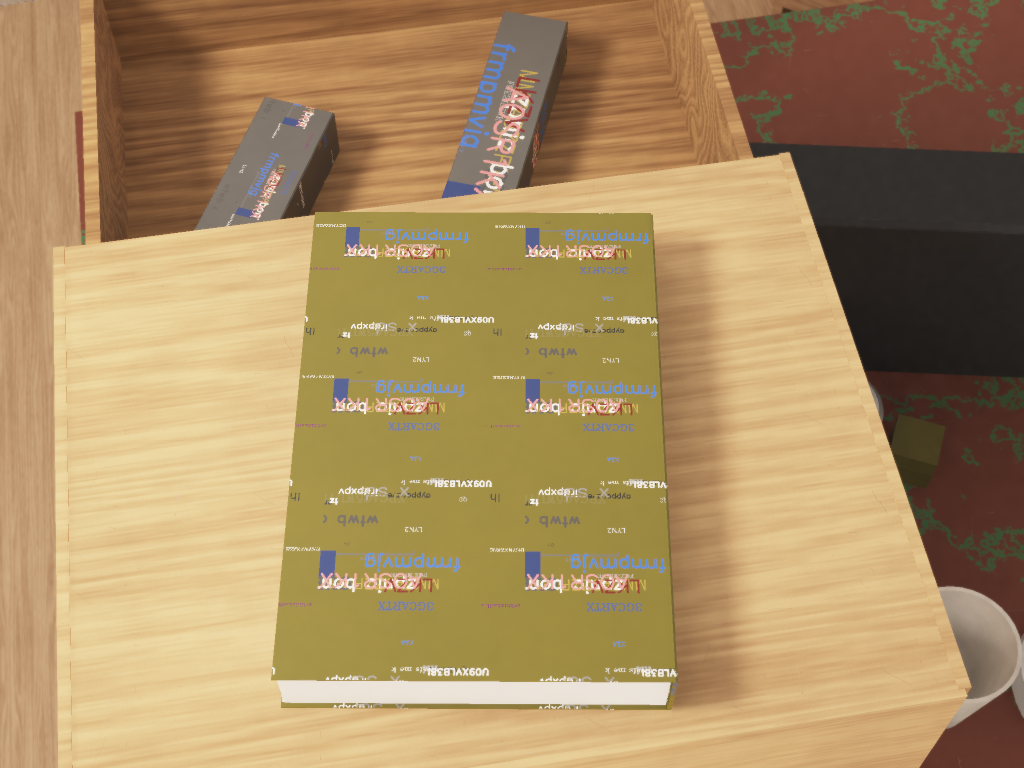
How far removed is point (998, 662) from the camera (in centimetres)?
111.4

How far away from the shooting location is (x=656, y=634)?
25.89 inches

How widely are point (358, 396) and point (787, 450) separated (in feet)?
0.675

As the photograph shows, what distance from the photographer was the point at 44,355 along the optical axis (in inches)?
93.88

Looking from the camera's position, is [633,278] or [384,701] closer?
[384,701]

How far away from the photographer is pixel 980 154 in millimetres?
1428

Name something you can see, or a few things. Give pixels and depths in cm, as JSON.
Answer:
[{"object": "box", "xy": [510, 107], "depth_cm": 96.0}, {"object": "book", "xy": [478, 468], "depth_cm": 70.1}]

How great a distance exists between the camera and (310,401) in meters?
0.720

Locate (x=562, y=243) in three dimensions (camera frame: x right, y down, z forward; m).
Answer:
(0.025, -0.069, 0.769)

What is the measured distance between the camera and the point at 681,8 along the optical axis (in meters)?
0.966

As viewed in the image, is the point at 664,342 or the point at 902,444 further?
the point at 902,444

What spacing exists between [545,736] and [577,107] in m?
0.475

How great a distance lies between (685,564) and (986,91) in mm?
933

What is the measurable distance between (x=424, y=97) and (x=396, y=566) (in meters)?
0.430

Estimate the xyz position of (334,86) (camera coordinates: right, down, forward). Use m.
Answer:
(-0.116, -0.195, 1.018)

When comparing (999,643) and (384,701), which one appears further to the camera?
(999,643)

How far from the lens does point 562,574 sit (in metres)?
0.673

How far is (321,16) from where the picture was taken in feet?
3.363
